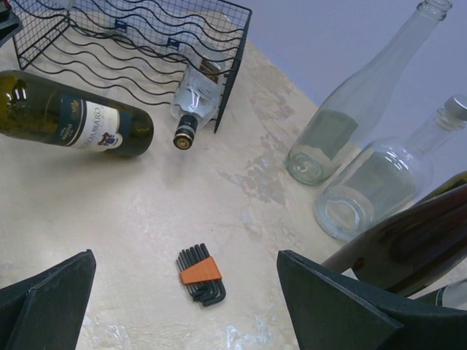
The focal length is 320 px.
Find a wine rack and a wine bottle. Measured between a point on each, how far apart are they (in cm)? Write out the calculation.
Wine rack: at (122, 43), depth ~ 68.4 cm
Wine bottle: at (398, 257), depth ~ 29.7 cm
Offset in the image plane ~ 50.6 cm
Depth offset = 68.4 - 29.7 = 38.7 cm
Total distance = sqrt(offset in the image plane**2 + depth offset**2) = sqrt(50.6**2 + 38.7**2) = 63.7 cm
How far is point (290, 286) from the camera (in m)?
0.127
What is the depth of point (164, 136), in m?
0.543
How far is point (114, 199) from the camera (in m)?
0.441
